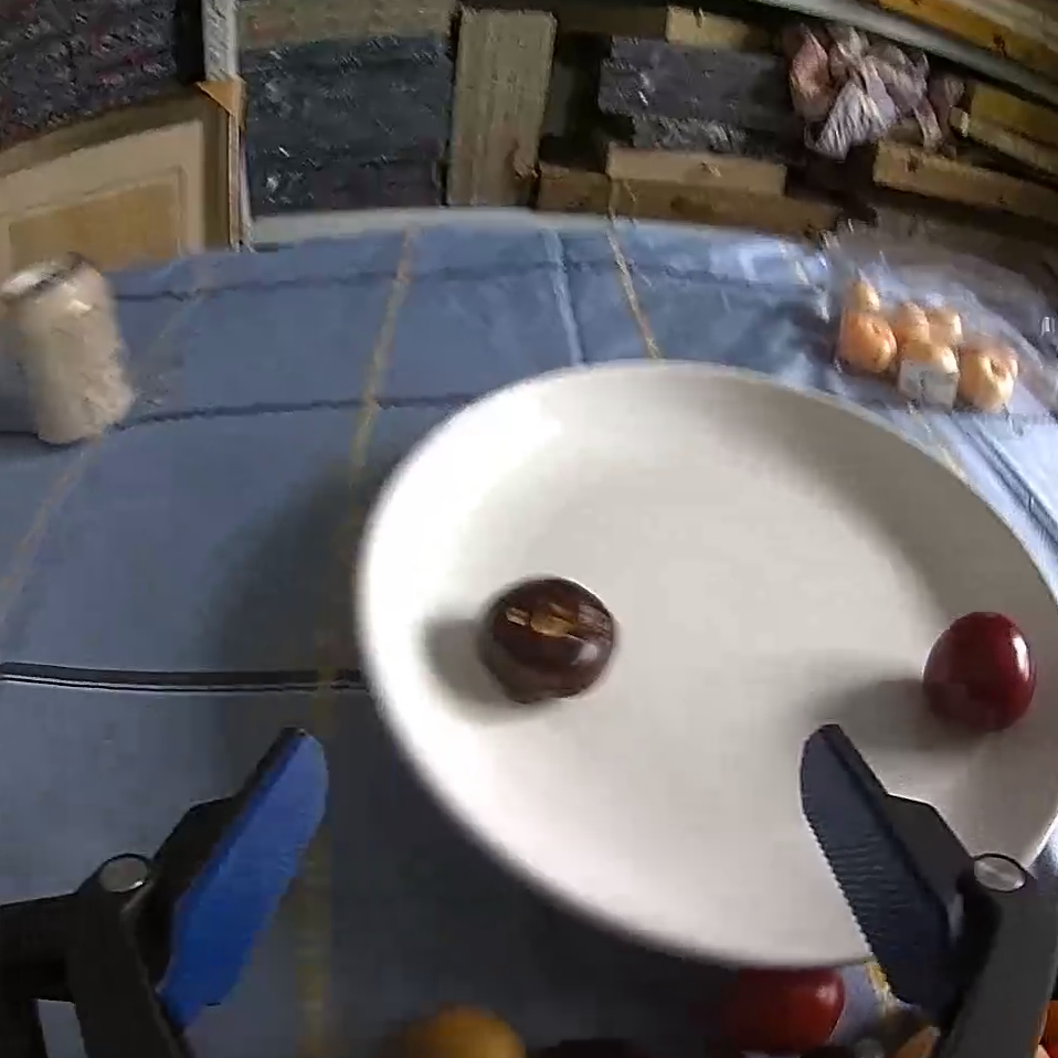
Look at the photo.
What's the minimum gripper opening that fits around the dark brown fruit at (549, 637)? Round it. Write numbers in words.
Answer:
Four centimetres
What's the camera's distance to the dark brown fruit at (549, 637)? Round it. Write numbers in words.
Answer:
Twenty centimetres
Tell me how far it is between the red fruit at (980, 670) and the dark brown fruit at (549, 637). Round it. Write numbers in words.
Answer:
Fourteen centimetres
